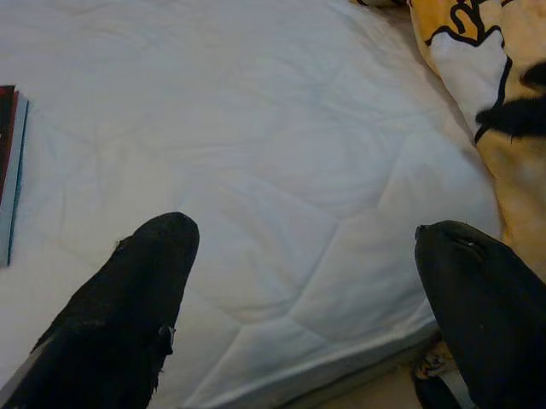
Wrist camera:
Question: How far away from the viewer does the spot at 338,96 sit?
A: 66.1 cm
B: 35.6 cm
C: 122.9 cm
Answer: B

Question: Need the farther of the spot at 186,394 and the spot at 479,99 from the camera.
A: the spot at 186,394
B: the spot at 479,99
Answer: B

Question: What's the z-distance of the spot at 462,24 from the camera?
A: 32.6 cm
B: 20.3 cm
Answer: A

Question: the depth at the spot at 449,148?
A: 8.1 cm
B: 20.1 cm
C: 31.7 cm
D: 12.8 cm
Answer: C

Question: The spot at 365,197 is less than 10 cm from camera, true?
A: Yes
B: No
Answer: B

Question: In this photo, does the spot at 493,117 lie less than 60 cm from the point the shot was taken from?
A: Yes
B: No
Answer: A

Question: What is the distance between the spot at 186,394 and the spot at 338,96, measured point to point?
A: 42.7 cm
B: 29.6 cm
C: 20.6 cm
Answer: B

